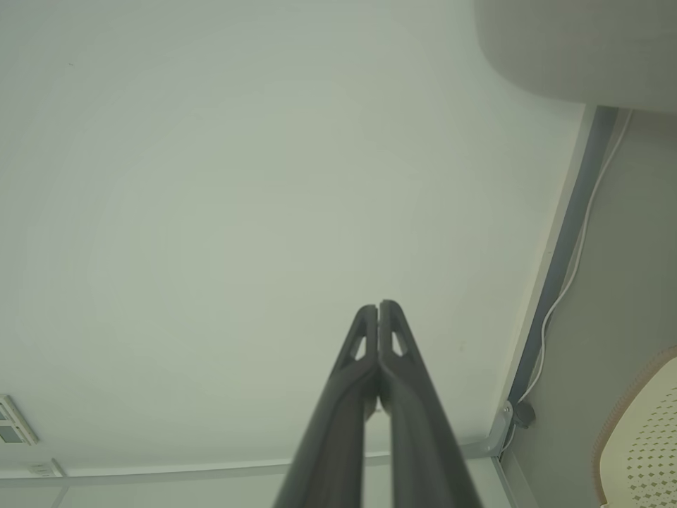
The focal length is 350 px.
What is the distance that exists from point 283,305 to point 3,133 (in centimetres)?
52.5

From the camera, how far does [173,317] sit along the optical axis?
751 millimetres

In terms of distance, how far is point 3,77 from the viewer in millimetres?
551

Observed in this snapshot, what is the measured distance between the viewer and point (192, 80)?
0.568m

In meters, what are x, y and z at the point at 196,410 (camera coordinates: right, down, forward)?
(-0.351, 0.387, 0.867)

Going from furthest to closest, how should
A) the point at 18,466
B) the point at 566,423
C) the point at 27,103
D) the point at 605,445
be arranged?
the point at 18,466
the point at 566,423
the point at 27,103
the point at 605,445

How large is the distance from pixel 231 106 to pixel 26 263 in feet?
1.597

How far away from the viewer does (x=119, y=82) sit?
0.564 metres

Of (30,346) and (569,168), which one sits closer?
(569,168)

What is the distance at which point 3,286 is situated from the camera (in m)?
0.702

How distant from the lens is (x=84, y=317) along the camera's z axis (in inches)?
29.13

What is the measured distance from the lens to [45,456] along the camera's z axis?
2.998ft

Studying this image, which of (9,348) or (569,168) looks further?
(9,348)

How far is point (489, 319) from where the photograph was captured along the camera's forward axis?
793 millimetres

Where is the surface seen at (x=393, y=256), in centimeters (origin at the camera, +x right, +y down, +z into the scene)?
(11.2, 0.5, 71.0)

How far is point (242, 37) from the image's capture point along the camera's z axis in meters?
0.545

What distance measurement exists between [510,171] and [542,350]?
18.57 inches

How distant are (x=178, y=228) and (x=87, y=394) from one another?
49.8cm

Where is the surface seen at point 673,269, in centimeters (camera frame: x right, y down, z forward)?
(51.0, 2.0, 46.9)

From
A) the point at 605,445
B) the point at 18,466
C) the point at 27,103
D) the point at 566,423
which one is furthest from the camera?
the point at 18,466

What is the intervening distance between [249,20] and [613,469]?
82.3cm

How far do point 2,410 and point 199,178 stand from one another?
0.779 meters

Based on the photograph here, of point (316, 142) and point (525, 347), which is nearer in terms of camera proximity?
point (316, 142)
